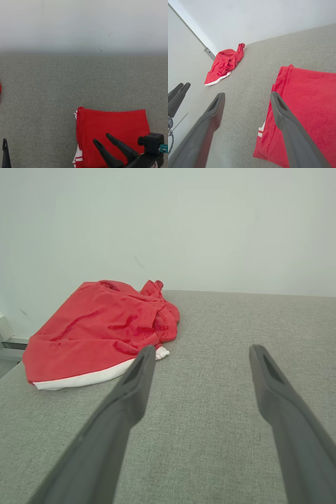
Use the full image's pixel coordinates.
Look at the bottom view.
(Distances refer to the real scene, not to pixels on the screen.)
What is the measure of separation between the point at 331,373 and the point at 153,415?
19.3 centimetres

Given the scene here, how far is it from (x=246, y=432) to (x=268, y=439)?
0.065 ft

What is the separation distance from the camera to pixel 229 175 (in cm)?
50.9

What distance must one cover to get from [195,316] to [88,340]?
16.3 centimetres

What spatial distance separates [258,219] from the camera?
532mm

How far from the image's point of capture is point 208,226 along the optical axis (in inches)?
22.43

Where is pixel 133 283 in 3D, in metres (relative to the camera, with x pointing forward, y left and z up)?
(0.698, 0.098, 0.152)

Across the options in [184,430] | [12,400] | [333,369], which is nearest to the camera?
[184,430]

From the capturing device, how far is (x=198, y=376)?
0.835ft

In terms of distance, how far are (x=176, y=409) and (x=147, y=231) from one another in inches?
20.58

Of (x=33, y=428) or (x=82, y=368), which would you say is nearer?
(x=33, y=428)

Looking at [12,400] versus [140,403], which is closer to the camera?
[140,403]

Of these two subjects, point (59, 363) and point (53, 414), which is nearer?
point (53, 414)

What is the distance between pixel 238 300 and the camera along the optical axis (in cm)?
41.6

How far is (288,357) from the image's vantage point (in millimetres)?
258

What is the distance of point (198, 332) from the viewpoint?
1.067 feet

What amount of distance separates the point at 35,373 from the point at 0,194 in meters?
0.66

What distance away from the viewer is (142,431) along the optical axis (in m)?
0.21

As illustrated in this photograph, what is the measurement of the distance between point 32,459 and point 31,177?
27.59 inches

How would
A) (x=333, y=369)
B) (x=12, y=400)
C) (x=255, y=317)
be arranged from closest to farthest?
1. (x=333, y=369)
2. (x=12, y=400)
3. (x=255, y=317)

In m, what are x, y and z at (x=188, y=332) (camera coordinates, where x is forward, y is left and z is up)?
(0.331, -0.030, 0.005)

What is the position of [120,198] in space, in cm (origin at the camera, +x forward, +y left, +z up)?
(60.0, 11.5, 33.7)

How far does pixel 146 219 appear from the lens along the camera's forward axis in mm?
605
